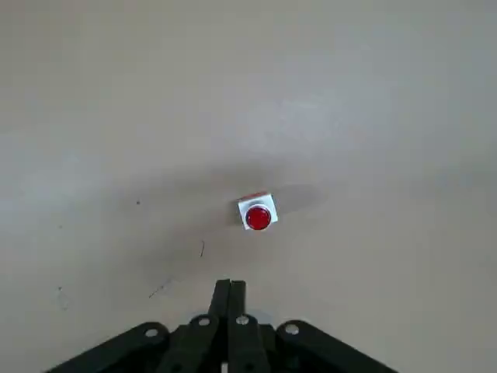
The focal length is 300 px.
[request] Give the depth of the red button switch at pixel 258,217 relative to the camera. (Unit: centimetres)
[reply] 28.6 centimetres, roughly.
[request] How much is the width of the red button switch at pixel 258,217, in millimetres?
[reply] Looks like 24 millimetres.
